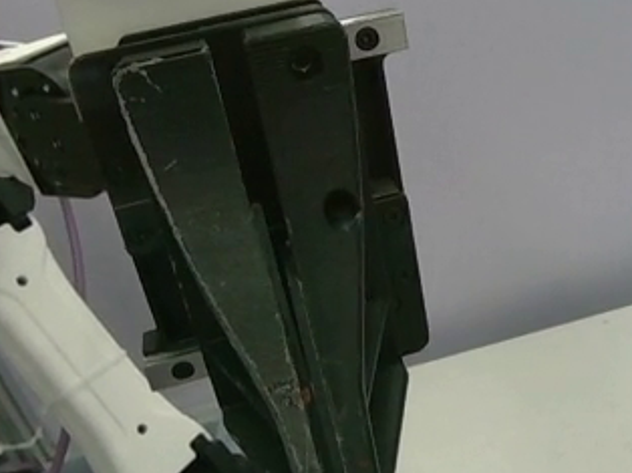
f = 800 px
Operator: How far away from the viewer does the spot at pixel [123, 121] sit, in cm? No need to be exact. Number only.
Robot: 17
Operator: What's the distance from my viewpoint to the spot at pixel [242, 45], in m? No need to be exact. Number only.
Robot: 0.16
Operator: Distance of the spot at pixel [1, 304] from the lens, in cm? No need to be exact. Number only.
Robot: 49
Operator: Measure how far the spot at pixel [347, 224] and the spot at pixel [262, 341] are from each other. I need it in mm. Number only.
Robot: 29
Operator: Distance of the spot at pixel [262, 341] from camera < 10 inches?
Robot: yes
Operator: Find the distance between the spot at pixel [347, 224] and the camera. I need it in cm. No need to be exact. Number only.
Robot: 16
